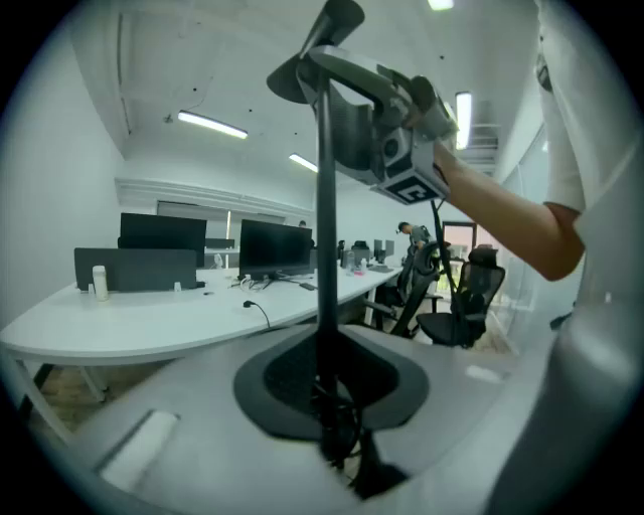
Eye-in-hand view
What is the distance between the camera and the spot at pixel (185, 299), in m? Use a full sentence.
Answer: The image puts the spot at pixel (185, 299) at a depth of 0.67 m.
What is the distance between the camera and the spot at pixel (239, 150), in m? Use a full sentence.
Answer: The image puts the spot at pixel (239, 150) at a depth of 3.34 m.
What is the distance between the camera and the spot at pixel (409, 273), in m? Use a full sentence.
Answer: The image puts the spot at pixel (409, 273) at a depth of 1.86 m.
What is the distance between the camera and the spot at pixel (313, 133), in m? Use a full sentence.
Answer: The image puts the spot at pixel (313, 133) at a depth of 3.09 m.
What is the distance between the camera and the spot at pixel (391, 267), in m? Use a full sentence.
Answer: The image puts the spot at pixel (391, 267) at a depth of 2.47 m.
What is the distance between the camera and the spot at pixel (252, 131), in m? Use a full sentence.
Answer: The image puts the spot at pixel (252, 131) at a depth of 2.75 m.
I'd like the distance from the camera to the spot at pixel (342, 195). (Unit: m) Use a full sentence.
Answer: The camera sees the spot at pixel (342, 195) at a depth of 5.06 m.
